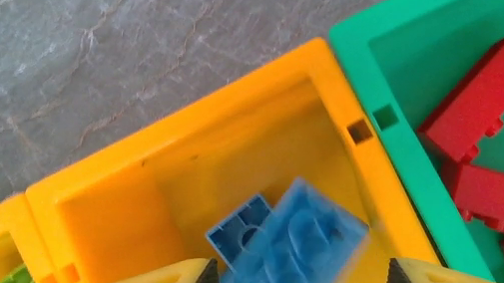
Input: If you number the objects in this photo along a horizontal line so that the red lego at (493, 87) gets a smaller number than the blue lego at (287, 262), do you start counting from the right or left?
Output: right
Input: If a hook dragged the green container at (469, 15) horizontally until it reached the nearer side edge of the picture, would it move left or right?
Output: right
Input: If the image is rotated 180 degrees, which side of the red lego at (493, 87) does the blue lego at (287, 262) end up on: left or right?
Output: right
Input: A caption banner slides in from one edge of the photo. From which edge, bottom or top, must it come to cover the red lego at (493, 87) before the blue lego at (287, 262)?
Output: top
